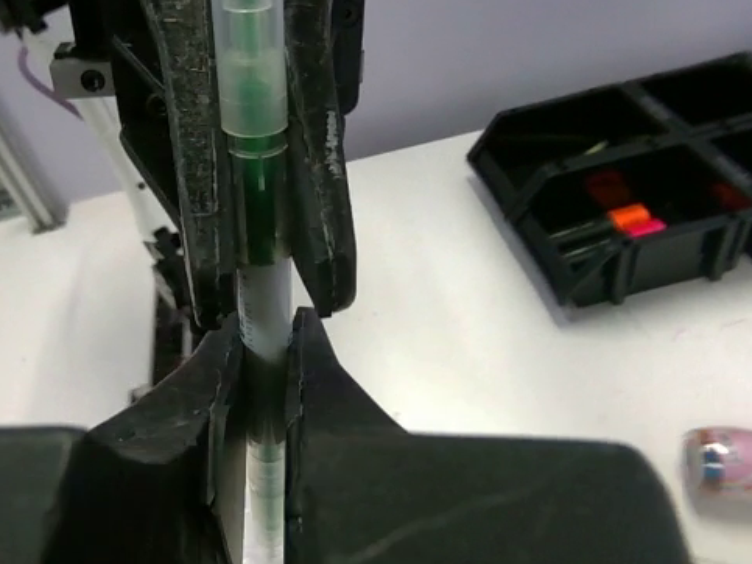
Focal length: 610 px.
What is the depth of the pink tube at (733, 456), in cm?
38.1
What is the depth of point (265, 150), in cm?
9.4
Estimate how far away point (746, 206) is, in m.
0.508
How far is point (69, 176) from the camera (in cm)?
83.2
